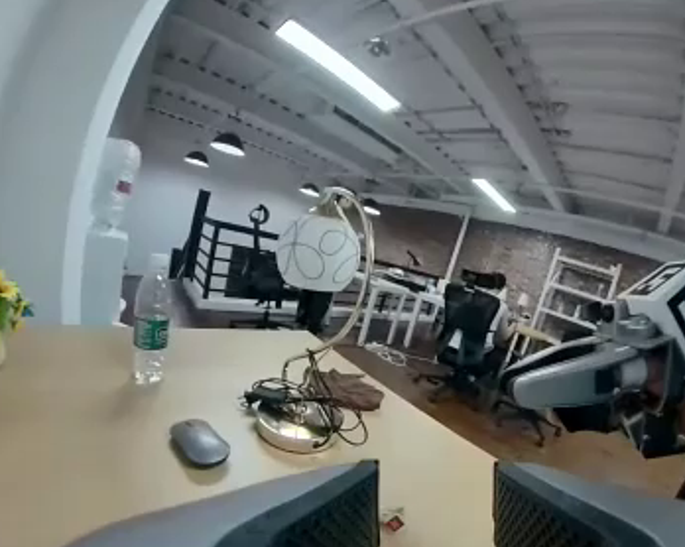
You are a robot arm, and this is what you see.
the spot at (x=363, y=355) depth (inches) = 121
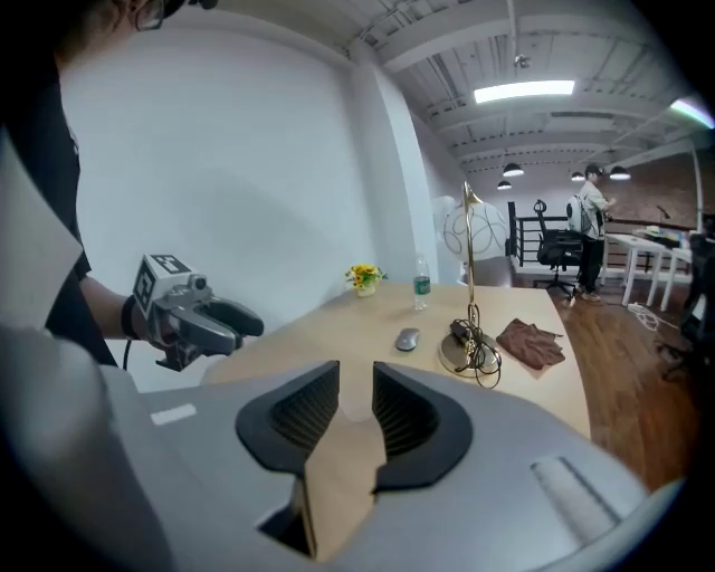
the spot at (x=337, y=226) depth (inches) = 38
